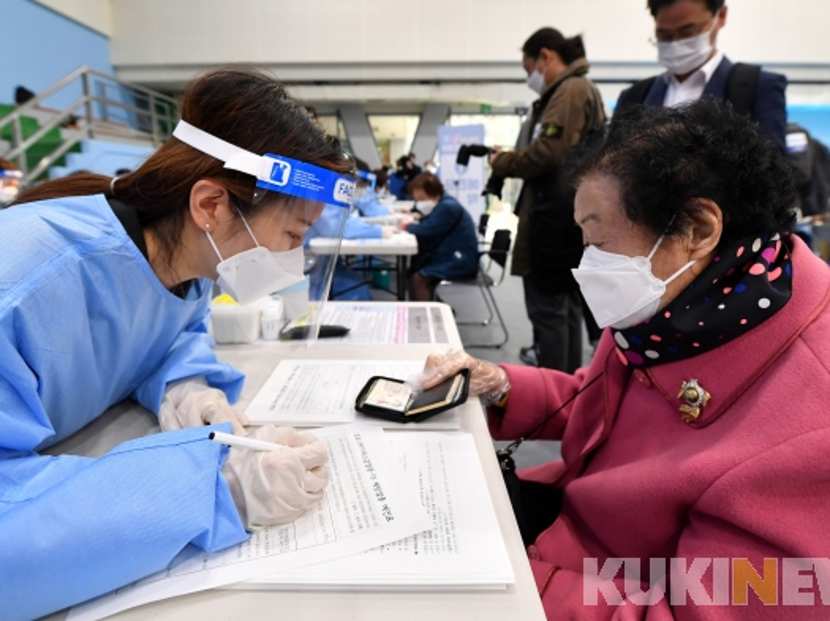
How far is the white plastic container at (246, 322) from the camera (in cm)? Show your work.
Edge pixels: (213, 300), (274, 300)
Actual size ~ 16.7 cm
Size in pixels = 274 - 213 = 61 px
Focal length ~ 460 px
Distance from the camera = focal length * actual size / size in pixels = 460 * 16.7 / 61 = 125.9 cm
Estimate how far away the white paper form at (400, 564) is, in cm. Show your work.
Edge pixels: (233, 587), (508, 587)
Actual size ~ 32.7 cm
Size in pixels = 508 - 233 = 275 px
Distance from the camera = focal length * actual size / size in pixels = 460 * 32.7 / 275 = 54.7 cm
